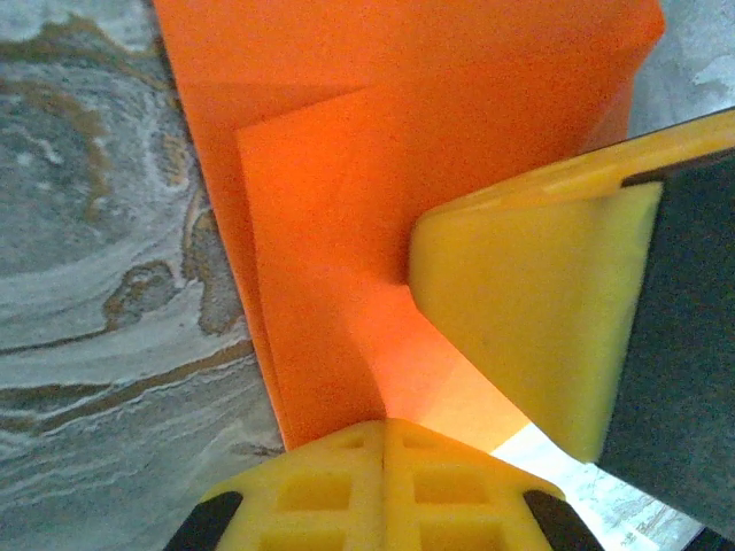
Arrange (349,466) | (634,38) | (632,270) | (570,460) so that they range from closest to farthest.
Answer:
(632,270), (349,466), (634,38), (570,460)

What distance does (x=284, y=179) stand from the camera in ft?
0.21

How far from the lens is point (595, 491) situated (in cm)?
17.6

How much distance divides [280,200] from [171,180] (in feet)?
0.05

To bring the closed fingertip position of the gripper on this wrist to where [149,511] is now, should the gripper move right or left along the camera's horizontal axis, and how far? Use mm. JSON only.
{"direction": "left", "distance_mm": 36}

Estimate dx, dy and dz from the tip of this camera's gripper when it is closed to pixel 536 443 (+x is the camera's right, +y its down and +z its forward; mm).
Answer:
(48, 15, 42)

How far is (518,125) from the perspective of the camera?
0.277ft

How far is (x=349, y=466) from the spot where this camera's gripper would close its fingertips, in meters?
0.02

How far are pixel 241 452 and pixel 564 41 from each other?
94mm

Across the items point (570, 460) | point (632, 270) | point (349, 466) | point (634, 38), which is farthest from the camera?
point (570, 460)

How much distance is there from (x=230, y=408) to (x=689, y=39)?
133 millimetres

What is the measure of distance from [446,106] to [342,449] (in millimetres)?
60

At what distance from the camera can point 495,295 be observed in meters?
0.06

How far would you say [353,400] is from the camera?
0.278ft

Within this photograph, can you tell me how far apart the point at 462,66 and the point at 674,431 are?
6.0 centimetres

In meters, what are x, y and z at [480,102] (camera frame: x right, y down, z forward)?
(0.019, -0.030, 0.078)

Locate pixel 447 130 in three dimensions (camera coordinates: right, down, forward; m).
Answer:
(0.013, -0.025, 0.076)

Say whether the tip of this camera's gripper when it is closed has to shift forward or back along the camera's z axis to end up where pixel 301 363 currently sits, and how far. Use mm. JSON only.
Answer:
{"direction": "back", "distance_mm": 18}

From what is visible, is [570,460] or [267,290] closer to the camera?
[267,290]

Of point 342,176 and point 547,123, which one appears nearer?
point 342,176

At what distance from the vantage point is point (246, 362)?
0.07 meters

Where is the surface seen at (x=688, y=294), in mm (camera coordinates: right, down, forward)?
(33, 2, 47)

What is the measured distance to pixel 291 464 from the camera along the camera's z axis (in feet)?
0.23

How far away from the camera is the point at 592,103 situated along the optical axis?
9.4cm

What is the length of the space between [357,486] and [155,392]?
0.105ft

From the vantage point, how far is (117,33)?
48 millimetres

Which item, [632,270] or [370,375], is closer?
[632,270]
